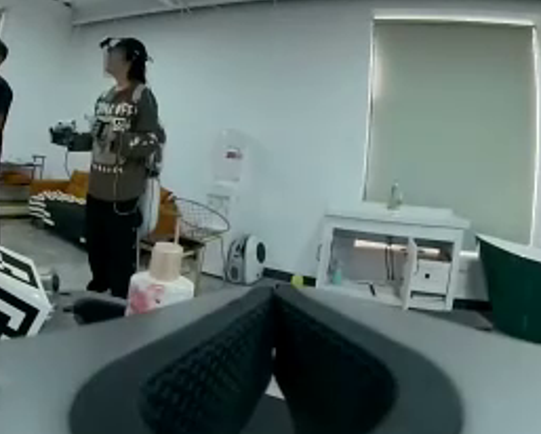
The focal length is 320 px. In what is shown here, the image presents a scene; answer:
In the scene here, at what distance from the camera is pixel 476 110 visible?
240.5 centimetres

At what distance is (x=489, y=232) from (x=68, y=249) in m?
3.978

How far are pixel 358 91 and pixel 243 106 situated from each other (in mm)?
1133

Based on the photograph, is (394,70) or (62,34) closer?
(394,70)

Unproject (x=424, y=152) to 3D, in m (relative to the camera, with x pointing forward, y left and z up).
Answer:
(2.615, -1.365, 0.518)

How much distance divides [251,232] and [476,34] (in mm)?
2847

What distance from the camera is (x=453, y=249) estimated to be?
2.096 m

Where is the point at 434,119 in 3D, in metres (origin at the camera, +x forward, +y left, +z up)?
(2.532, -1.468, 0.806)

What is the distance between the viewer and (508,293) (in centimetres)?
195.3

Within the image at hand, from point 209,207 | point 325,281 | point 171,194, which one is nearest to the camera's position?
point 325,281

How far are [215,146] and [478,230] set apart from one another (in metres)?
2.529

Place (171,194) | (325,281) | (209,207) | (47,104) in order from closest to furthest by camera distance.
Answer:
(325,281) → (209,207) → (171,194) → (47,104)

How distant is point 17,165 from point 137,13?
95.30 inches

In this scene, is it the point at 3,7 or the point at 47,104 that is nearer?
the point at 3,7

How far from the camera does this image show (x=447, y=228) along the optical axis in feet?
6.814

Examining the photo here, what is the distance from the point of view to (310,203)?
9.660ft

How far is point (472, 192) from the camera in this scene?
2.555 m

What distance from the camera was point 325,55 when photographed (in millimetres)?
2672

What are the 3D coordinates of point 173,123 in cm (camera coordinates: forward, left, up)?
(322.0, 105.1, 97.2)

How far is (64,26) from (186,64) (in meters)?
2.179

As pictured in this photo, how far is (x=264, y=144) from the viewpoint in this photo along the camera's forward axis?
2.973 metres

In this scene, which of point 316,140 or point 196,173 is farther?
point 196,173

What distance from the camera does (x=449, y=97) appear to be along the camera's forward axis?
96.78 inches
